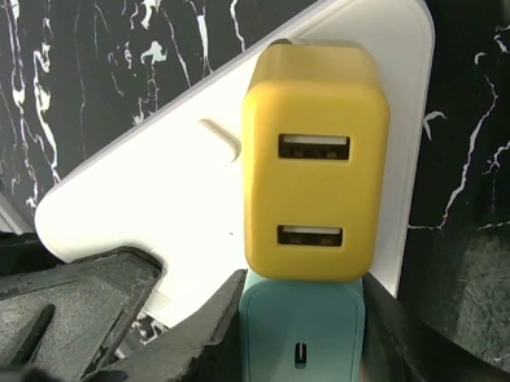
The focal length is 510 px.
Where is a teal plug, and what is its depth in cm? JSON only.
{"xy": [304, 328], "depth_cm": 11.3}
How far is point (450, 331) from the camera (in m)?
0.18
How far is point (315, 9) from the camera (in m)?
0.12
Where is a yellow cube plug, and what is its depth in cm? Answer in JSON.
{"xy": [315, 120], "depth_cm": 9.0}
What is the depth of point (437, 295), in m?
0.18
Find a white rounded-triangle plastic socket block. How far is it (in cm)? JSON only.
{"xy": [160, 192], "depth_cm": 14.6}
